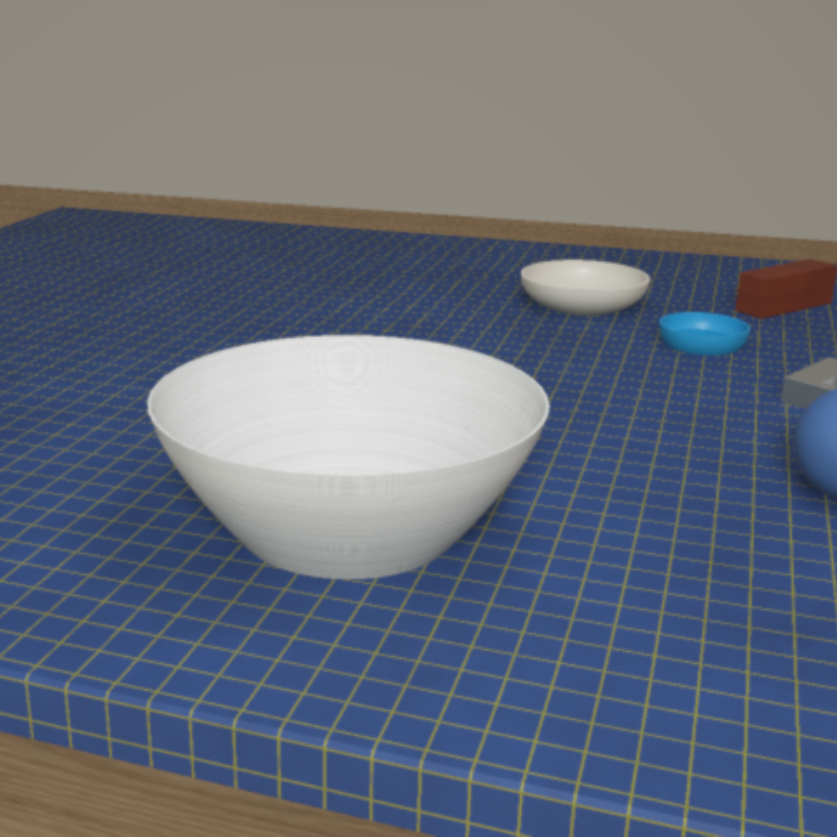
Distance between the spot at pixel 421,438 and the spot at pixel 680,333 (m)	0.280 meters
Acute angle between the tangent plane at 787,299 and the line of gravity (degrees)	0°
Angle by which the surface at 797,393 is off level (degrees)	90°
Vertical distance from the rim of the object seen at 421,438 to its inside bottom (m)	0.063 meters
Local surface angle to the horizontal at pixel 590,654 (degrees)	0°
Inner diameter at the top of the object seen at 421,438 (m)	0.176 meters
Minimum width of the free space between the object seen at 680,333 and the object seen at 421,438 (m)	0.261 meters
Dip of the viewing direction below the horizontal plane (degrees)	21°
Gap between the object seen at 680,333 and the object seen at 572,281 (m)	0.041 meters
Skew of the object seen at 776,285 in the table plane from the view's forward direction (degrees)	54°
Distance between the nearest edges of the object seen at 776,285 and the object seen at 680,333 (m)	0.057 meters
